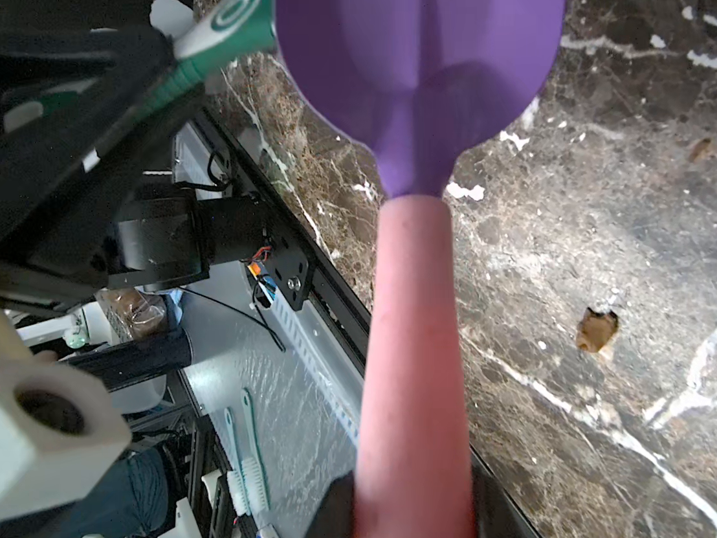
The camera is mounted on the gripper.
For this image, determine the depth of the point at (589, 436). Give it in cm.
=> about 22.3 centimeters
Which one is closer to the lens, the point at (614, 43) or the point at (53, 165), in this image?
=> the point at (53, 165)
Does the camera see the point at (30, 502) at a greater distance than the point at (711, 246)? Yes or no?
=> no
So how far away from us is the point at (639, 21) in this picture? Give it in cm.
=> about 16.6 centimeters
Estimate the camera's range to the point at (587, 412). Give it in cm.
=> about 22.1 centimeters
